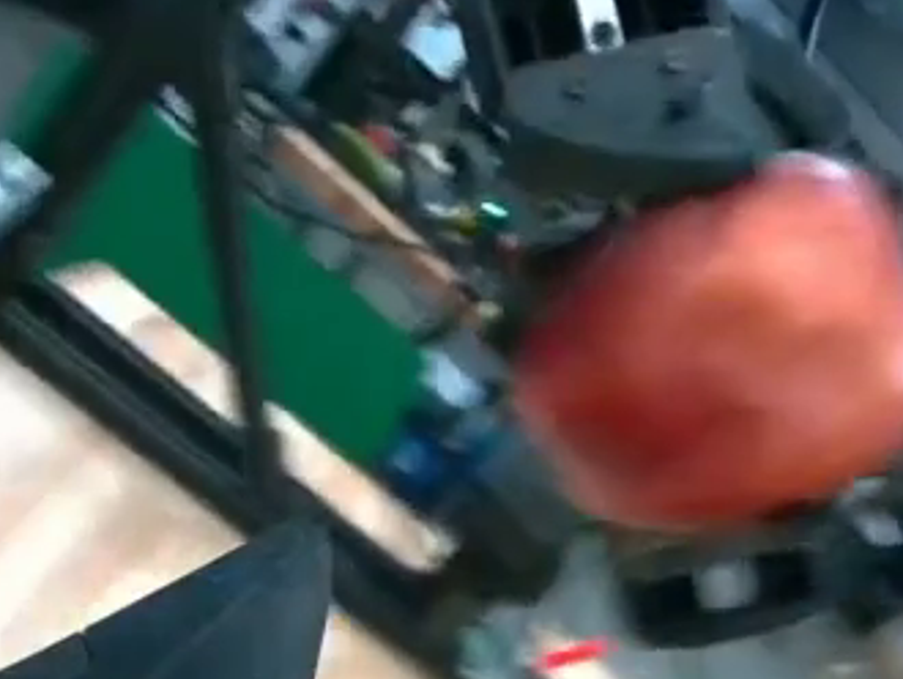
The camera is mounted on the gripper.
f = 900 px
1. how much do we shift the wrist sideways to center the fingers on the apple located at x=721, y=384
Right 0.6 inches.
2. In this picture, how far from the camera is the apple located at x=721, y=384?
Approx. 5.7 inches.
